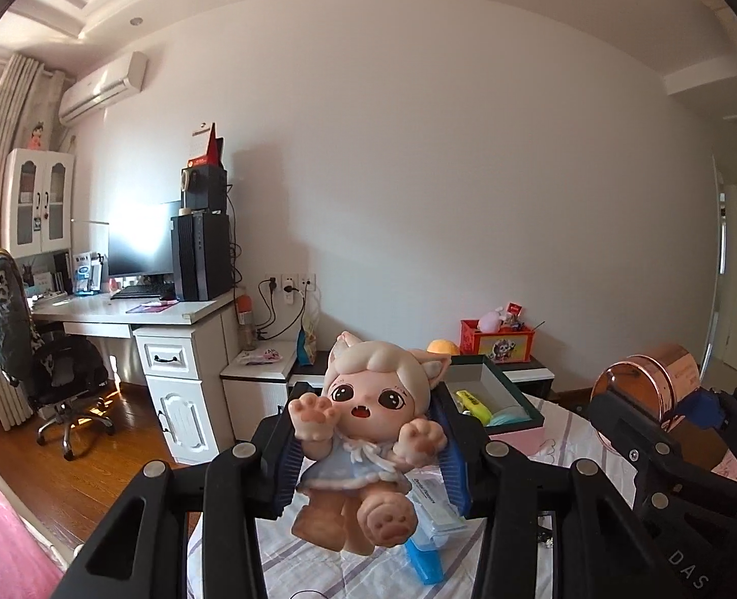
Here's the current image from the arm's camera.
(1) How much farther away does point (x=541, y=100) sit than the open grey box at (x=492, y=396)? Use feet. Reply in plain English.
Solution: That's about 2.7 feet.
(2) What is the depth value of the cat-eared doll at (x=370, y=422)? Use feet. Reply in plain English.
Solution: Approximately 0.3 feet.
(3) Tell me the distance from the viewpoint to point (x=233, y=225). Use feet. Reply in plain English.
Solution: Estimated at 4.7 feet.
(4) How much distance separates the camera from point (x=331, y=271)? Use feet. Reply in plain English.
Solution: Roughly 4.9 feet from the viewpoint.
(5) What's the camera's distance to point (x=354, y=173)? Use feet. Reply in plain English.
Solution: Around 4.6 feet.
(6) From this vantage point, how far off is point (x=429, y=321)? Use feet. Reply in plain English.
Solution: The depth is 5.1 feet.
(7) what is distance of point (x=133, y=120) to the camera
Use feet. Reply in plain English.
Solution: The depth is 4.3 feet.
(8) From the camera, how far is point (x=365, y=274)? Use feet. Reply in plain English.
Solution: Roughly 4.9 feet.
